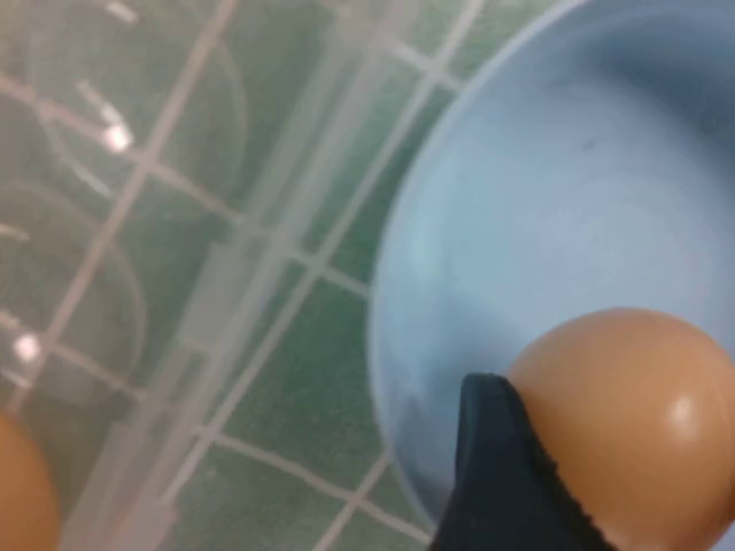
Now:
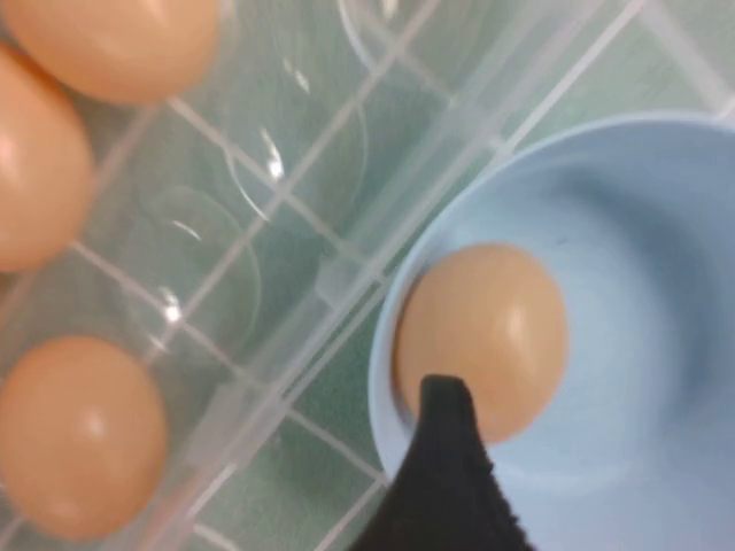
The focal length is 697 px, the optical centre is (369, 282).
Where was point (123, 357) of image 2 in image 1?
out of view
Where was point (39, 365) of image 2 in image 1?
out of view
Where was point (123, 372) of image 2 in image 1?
out of view
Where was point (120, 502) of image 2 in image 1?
out of view
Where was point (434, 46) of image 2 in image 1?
out of view
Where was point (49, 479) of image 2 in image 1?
out of view
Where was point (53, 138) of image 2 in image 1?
out of view
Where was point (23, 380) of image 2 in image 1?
out of view
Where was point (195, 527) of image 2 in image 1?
out of view
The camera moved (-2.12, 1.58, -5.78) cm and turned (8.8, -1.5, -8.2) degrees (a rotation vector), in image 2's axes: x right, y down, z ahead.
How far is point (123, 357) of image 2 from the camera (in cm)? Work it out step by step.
Match in image 1: out of view, so can't triangulate
Estimated depth: about 19.7 cm
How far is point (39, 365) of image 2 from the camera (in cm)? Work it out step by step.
Match in image 1: out of view, so can't triangulate
Estimated depth: about 18.1 cm
